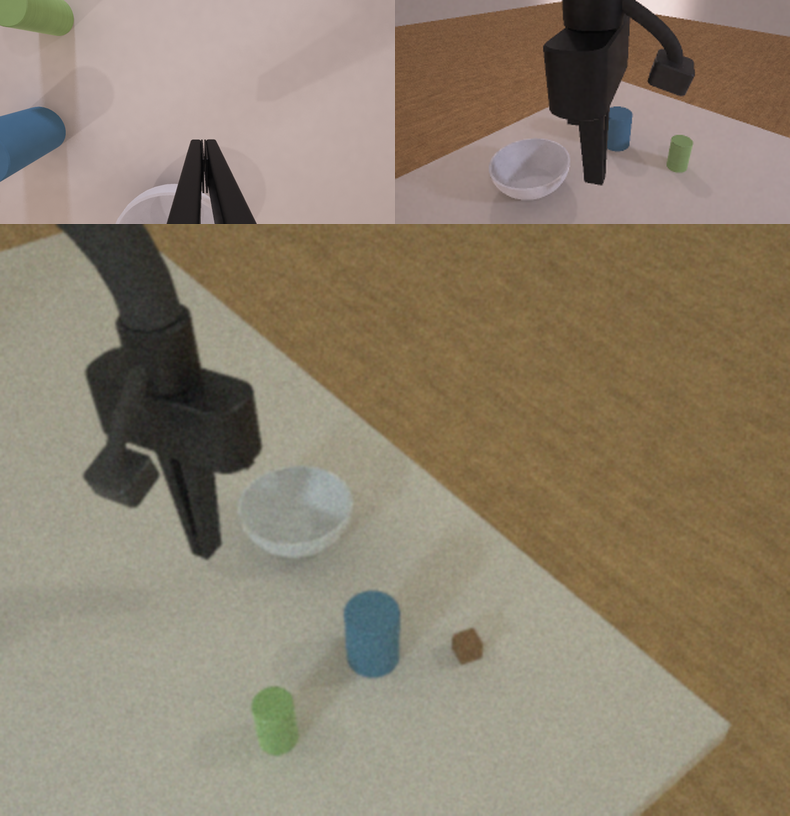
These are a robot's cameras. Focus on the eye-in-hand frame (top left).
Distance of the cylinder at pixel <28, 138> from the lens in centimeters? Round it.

17 cm.

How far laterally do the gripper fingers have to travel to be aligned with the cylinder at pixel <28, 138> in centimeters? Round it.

Left 15 cm.

